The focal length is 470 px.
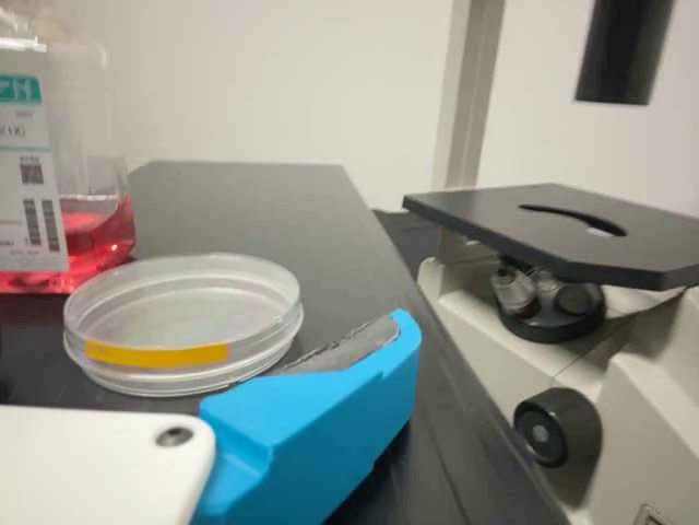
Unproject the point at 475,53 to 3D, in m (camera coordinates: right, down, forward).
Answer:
(0.107, -0.177, 0.409)

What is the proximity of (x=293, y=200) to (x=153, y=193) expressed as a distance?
5.28 inches

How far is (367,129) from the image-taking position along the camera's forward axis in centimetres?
110.2

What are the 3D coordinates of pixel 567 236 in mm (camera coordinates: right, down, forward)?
(135, -15, 297)

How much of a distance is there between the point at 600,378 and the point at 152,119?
104.6 centimetres

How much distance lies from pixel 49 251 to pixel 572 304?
0.322 metres

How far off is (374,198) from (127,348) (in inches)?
40.43

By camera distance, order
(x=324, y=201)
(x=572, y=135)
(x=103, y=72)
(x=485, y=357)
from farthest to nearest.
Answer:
1. (x=572, y=135)
2. (x=324, y=201)
3. (x=485, y=357)
4. (x=103, y=72)

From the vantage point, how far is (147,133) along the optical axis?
1079 mm

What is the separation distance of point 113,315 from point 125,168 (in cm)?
12.1

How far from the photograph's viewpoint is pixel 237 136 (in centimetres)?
108.8

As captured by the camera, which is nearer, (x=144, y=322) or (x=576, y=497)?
(x=144, y=322)

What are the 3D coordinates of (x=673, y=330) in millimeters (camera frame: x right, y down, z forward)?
(183, 39, 272)

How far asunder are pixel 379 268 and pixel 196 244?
0.418ft

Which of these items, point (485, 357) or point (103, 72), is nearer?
point (103, 72)

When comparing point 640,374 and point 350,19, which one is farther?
point 350,19

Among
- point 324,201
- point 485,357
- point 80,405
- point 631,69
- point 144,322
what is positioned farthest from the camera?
point 324,201

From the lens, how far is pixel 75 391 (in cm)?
17.3

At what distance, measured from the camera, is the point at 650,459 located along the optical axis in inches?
10.29

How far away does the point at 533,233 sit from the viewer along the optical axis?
30.1cm

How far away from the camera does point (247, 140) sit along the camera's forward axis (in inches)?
43.06

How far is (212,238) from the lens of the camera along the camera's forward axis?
1.108ft

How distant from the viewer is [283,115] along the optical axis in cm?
107.8
